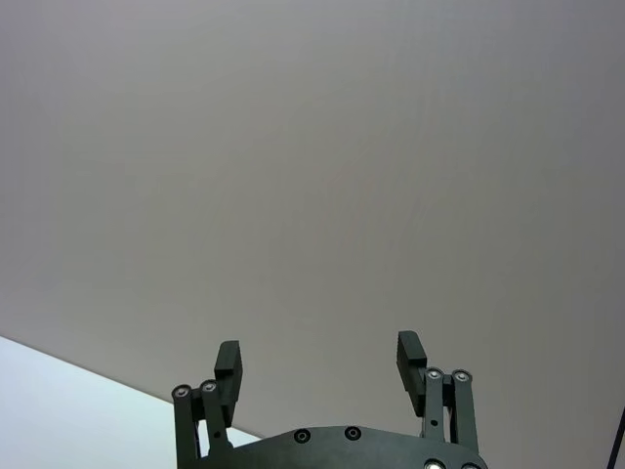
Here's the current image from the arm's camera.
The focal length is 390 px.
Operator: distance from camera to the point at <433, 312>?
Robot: 34.7 centimeters
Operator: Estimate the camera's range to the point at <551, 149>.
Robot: 29.9 centimeters
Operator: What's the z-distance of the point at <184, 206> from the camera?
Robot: 42.2 centimeters
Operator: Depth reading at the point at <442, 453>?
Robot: 9.6 centimeters
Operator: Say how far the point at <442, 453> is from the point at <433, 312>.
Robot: 26.3 centimeters
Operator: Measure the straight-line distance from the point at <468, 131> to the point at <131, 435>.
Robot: 43.9 centimeters
